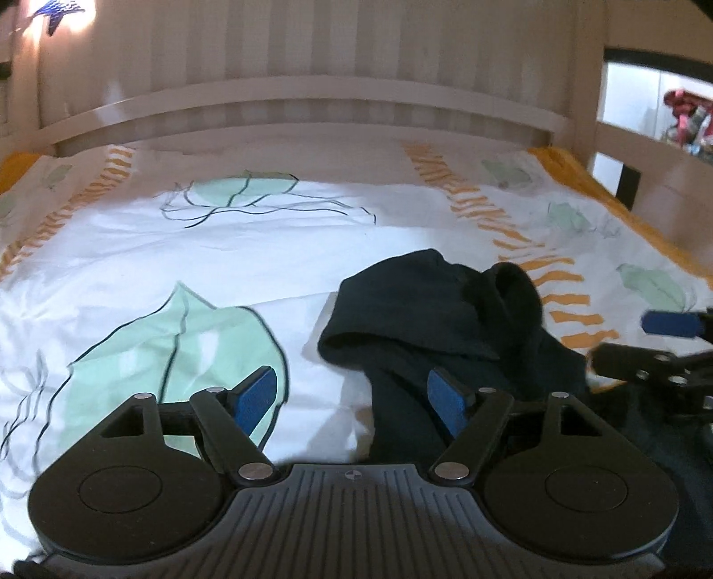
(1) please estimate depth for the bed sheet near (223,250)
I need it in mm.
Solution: 364
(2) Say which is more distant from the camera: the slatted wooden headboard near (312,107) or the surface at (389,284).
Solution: slatted wooden headboard near (312,107)
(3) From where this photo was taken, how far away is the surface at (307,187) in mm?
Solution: 547
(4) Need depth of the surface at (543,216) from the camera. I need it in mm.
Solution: 541
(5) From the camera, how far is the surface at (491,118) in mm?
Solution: 849
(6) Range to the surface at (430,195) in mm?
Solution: 563
